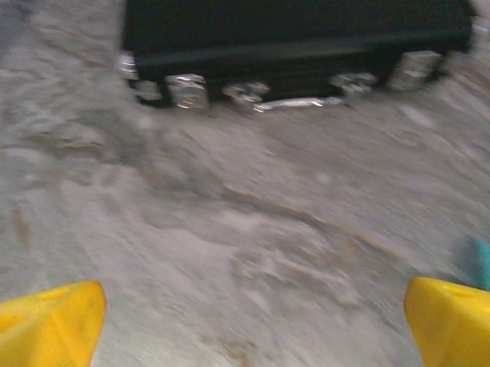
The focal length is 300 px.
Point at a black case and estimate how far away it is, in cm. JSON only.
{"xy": [289, 46], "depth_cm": 23.4}
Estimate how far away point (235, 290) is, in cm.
23.6
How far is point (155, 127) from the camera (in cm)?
29.1
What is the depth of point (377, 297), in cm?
23.1
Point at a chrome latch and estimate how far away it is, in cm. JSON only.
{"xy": [187, 91], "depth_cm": 25.2}
